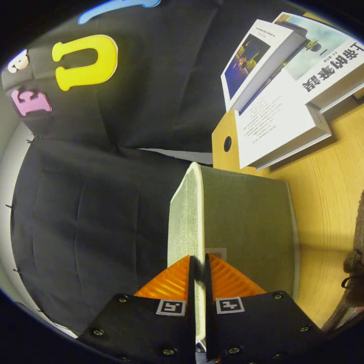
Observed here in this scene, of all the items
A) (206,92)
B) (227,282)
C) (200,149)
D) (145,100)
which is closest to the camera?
(227,282)

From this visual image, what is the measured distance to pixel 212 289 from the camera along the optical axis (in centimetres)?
8.0

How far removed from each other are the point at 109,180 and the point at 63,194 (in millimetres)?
339

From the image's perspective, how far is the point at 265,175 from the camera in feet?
0.99

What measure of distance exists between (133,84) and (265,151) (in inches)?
22.10

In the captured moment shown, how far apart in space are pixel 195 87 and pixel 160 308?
0.63 meters

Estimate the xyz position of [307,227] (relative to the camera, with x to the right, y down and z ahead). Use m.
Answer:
(0.180, 0.075, 0.182)

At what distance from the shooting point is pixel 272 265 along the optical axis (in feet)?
0.56

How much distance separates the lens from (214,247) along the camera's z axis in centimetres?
16.4

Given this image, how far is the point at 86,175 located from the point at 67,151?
28.1 centimetres

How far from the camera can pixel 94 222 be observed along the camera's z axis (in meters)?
0.81

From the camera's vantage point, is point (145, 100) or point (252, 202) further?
point (145, 100)

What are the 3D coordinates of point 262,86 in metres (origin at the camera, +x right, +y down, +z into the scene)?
(0.121, -0.178, 0.200)

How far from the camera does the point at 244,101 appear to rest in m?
0.25

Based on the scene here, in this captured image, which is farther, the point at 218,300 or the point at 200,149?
the point at 200,149

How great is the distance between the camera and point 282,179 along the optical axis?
0.823ft

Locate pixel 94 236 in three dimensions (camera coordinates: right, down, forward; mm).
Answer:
(-492, 333, 784)

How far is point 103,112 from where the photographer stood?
673mm

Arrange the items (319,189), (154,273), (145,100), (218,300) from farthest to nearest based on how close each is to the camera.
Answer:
(154,273) > (145,100) > (319,189) > (218,300)

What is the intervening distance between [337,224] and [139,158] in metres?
0.96

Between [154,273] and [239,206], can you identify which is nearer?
[239,206]

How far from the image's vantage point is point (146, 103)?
60.7cm

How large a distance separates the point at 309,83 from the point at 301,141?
0.276ft
